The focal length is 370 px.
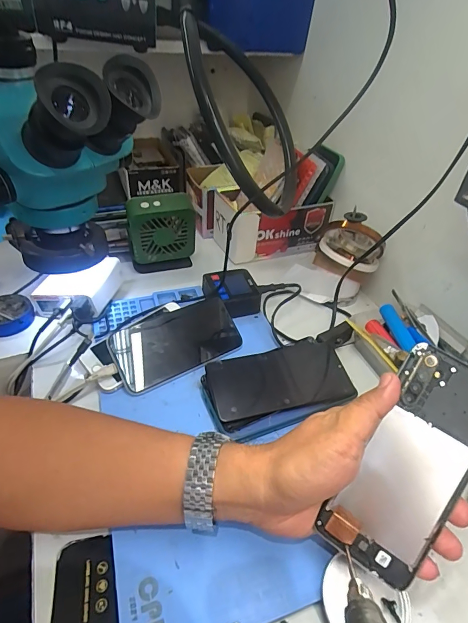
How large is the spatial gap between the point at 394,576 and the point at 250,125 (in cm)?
69.9

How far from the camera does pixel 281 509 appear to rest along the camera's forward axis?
0.813ft

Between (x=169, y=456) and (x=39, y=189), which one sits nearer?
(x=169, y=456)

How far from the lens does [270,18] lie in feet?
2.162

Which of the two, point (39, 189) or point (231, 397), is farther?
point (231, 397)

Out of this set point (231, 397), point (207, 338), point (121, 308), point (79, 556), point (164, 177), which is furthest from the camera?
point (164, 177)

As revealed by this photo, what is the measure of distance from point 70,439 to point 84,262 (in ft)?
0.661

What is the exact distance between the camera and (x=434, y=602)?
0.288 meters

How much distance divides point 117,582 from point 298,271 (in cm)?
40.8

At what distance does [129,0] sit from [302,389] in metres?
0.511

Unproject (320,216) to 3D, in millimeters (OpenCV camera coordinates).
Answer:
(143, -157, 616)

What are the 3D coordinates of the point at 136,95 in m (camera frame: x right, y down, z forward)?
(-0.077, -0.171, 0.292)

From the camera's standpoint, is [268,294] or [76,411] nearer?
[76,411]

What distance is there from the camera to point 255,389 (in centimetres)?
39.7

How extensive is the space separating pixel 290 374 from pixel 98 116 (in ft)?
0.995

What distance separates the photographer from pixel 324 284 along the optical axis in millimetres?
535

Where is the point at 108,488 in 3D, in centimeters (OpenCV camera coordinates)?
(-9.1, 12.8, 27.1)

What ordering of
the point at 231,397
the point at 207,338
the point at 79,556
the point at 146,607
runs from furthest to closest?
the point at 207,338 > the point at 231,397 > the point at 79,556 > the point at 146,607

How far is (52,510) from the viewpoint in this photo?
0.274m

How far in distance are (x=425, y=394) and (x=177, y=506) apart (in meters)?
0.196

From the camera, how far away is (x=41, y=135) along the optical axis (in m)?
0.265

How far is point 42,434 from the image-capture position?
284 mm

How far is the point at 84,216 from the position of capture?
39.0cm
